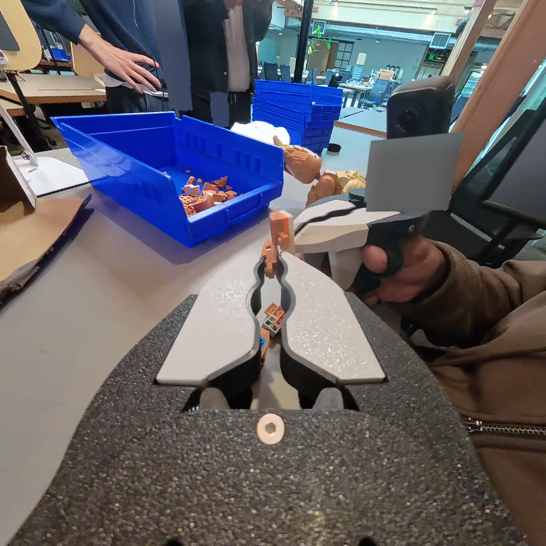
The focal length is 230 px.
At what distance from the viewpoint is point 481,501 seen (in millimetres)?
43

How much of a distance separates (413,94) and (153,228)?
1.105 ft

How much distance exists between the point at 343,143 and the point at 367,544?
4.689 feet

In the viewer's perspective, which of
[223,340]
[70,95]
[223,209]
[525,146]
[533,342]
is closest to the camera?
[223,340]

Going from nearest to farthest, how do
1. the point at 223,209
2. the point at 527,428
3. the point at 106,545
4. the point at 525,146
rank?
1. the point at 106,545
2. the point at 527,428
3. the point at 223,209
4. the point at 525,146

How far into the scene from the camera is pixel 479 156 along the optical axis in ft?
4.60

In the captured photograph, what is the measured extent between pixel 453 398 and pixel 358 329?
19.9 cm

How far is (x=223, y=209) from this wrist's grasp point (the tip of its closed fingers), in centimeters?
19.2

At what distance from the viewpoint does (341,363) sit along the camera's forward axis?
0.07 m

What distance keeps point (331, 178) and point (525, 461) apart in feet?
1.24

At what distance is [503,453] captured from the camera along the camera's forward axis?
0.500 ft

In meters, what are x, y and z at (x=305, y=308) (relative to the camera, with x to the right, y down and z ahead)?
(0.013, 0.013, 0.087)

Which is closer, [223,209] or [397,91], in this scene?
[397,91]

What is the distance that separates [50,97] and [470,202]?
95.42 inches

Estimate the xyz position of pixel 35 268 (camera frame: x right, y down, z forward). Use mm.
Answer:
(-255, -5, 246)

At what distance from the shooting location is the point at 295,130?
88.2cm

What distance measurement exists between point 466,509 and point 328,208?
0.18 meters

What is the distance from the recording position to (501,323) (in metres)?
0.23

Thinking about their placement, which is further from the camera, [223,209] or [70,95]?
[70,95]

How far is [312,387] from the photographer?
0.228 feet

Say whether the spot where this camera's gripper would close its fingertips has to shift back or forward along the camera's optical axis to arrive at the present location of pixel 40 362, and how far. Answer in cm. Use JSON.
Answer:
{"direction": "forward", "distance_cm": 4.4}

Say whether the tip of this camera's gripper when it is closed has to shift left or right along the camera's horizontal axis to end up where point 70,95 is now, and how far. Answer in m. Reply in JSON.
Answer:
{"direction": "left", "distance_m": 1.145}

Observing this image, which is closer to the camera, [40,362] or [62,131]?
[40,362]

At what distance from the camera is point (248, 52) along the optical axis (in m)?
0.89

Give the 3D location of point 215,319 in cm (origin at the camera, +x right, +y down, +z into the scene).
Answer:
(-2.1, 1.7, 8.3)

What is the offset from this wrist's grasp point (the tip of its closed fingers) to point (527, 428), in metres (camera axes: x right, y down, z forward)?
(0.170, 0.113, 0.008)

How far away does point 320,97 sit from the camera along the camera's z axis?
37.53 inches
